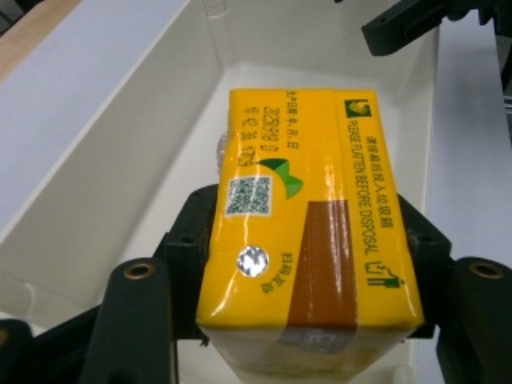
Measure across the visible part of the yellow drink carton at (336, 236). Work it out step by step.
Real size ≈ 4.1 cm
Opposite edges: (212, 236), (404, 236)
Size in pixels = 404 - 212 = 192 px
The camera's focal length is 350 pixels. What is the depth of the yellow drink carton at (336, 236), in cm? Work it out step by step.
Depth = focal length · real size / size in pixels = 350 · 4.1 / 192 = 7.5 cm
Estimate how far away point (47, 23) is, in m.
0.46
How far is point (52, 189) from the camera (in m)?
0.19
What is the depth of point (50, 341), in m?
0.06
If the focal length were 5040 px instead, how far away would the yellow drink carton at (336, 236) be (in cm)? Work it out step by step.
Depth = focal length · real size / size in pixels = 5040 · 4.1 / 192 = 107.6 cm
